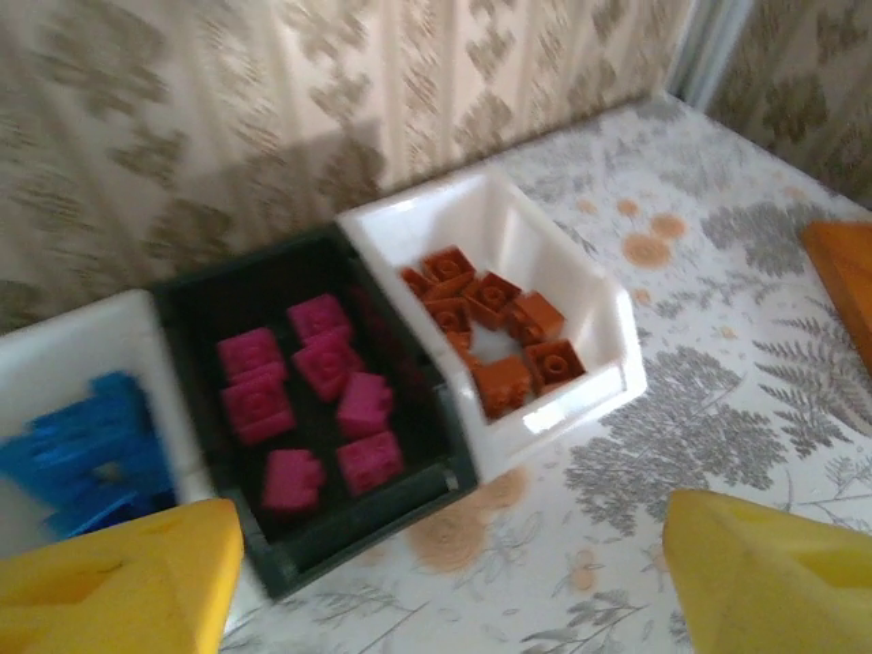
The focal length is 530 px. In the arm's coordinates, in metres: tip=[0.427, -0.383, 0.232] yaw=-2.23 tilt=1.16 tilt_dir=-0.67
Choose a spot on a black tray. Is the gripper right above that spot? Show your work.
Black tray: pixel (368, 515)
Where the gripper would land: below the picture
Error right in the picture ≈ -0.035 m
Error up in the picture ≈ 0.063 m
Picture right, in the arm's axes = (cos(yaw), sin(yaw)) = (cos(-2.23), sin(-2.23)) = (-0.612, -0.790)
Picture up, in the arm's axes = (-sin(yaw), cos(yaw)) = (0.790, -0.612)
Move = error right * picture right + error up * picture up = -0.035 * (-0.612, -0.790) + 0.063 * (0.790, -0.612) = (0.071, -0.011) m
Goal = tip + move = (0.427, -0.383) + (0.071, -0.011) = (0.498, -0.394) m
Distance to move = sqrt(0.071^2 + (-0.011)^2) = 0.072 m
Lined up (within 0.02 m)? 0.072 >= 0.02, so no
